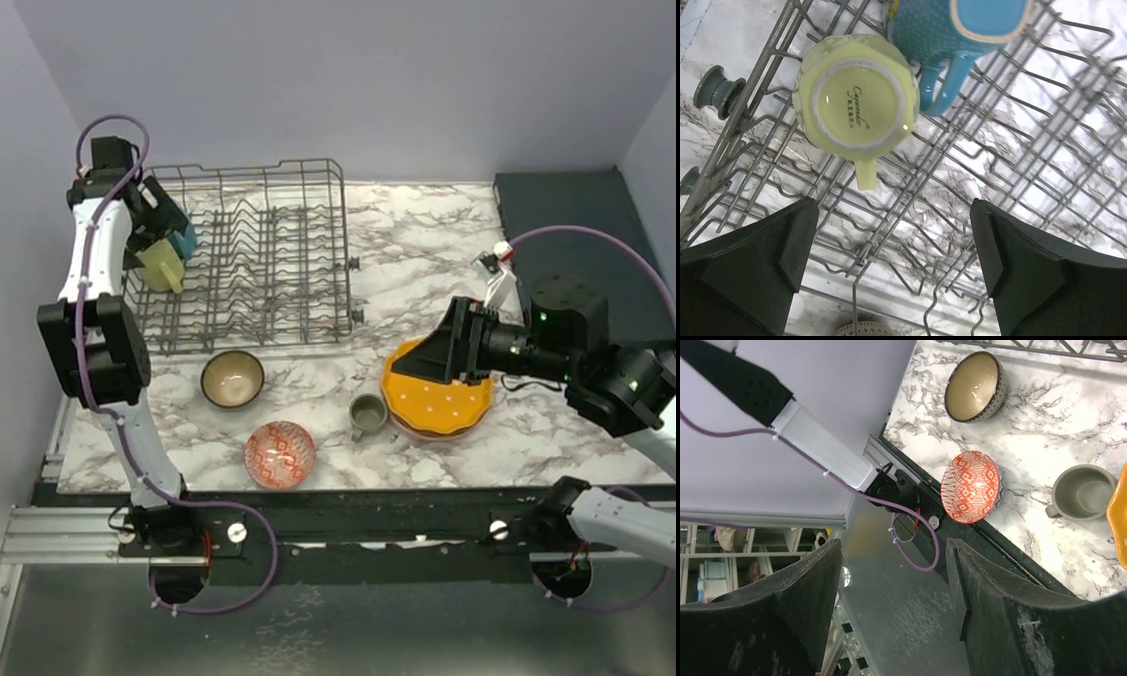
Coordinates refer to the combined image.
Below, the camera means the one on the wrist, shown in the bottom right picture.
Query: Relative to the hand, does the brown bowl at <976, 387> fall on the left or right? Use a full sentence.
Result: The lateral correction needed for the brown bowl at <976, 387> is to the right.
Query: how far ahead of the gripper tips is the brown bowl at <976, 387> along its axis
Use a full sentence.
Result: Looking down the gripper's axis, the fingertips are behind the brown bowl at <976, 387> by 39.9 cm.
